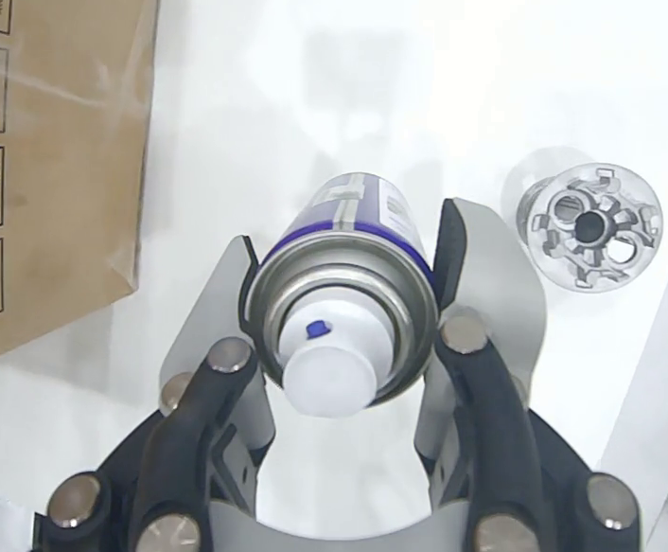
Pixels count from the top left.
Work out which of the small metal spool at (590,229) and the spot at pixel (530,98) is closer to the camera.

That's the small metal spool at (590,229).

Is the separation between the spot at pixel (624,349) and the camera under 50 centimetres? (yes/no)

yes

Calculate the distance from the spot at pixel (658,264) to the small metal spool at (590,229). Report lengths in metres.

It comes to 0.09 metres.

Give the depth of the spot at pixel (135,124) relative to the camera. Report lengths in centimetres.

The camera is 27 centimetres from the spot at pixel (135,124).

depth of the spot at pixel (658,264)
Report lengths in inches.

I'd estimate 10 inches.

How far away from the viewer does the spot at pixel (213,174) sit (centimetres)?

Roughly 28 centimetres from the viewpoint.

